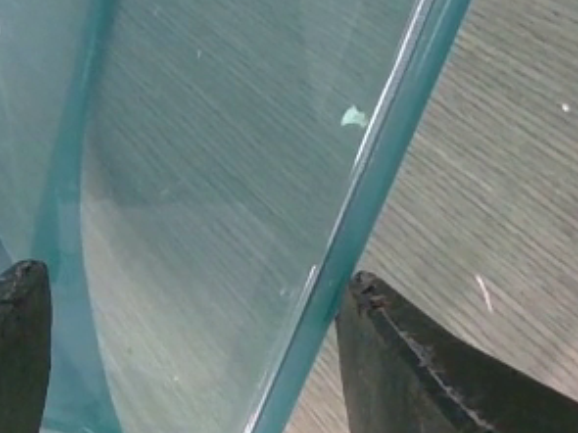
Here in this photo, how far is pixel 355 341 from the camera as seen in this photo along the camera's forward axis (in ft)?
0.43

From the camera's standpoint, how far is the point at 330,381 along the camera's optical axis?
0.27 m

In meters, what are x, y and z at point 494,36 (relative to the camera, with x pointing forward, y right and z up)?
(0.214, 0.050, 0.045)

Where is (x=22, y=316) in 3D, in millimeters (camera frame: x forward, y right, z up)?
(122, -39, -15)

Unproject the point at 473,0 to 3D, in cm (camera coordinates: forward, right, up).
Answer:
(21.8, 4.6, 5.5)

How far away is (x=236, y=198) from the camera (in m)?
0.30

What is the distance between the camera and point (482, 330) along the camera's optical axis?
22.1 centimetres

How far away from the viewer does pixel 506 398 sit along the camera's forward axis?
9.0 centimetres

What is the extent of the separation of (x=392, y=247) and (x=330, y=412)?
59mm

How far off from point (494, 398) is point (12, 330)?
65 mm

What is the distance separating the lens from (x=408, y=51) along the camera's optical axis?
236 millimetres

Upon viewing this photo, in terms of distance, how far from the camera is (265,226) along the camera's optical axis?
0.29 m

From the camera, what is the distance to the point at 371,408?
12.0 cm

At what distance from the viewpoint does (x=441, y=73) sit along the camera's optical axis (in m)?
0.23
